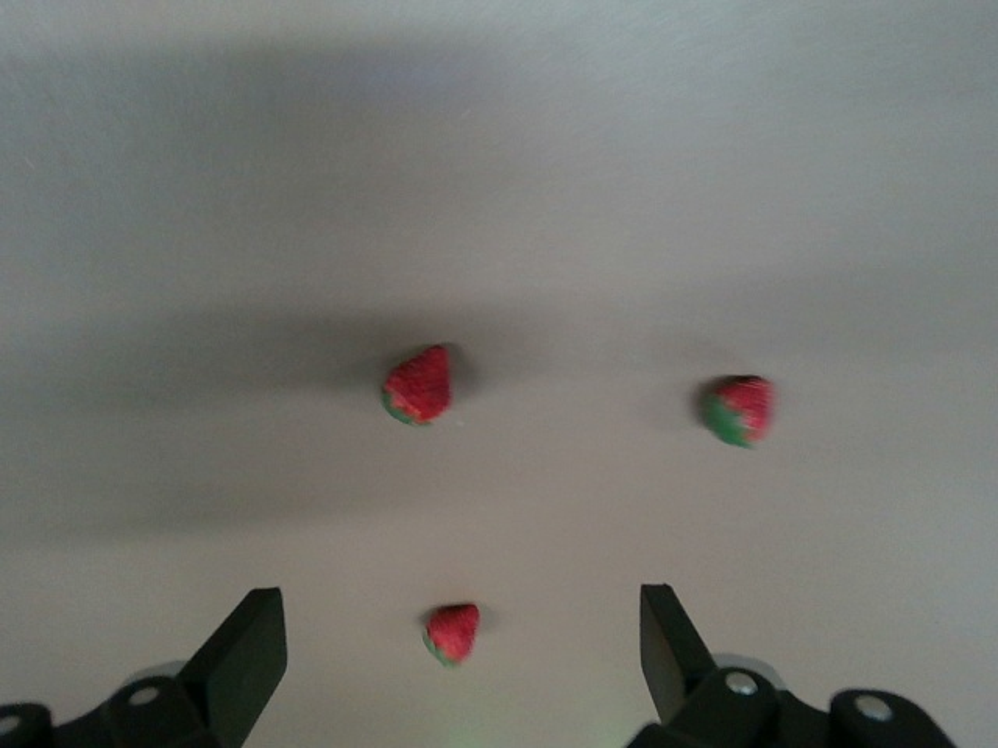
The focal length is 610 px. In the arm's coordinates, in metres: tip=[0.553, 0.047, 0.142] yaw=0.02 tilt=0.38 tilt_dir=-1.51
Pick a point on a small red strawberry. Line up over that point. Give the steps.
Small red strawberry: pixel (417, 385)
Spot straight below the gripper: (470, 351)
Error right in the picture ≈ -0.025 m
Error up in the picture ≈ -0.006 m
Picture right, in the arm's axes = (cos(yaw), sin(yaw)) = (cos(0.02), sin(0.02)) = (1.000, 0.020)
Picture up, in the arm's axes = (-sin(yaw), cos(yaw)) = (-0.020, 1.000)
Move = error right * picture right + error up * picture up = -0.025 * (1.000, 0.020) + (-0.006) * (-0.020, 1.000) = (-0.025, -0.007) m
Goal = tip + move = (0.553, 0.047) + (-0.025, -0.007) = (0.528, 0.040) m
Length of the move = sqrt((-0.025)^2 + (-0.007)^2) = 0.026 m
Already lined up (within 0.02 m)? 0.026 >= 0.02, so no
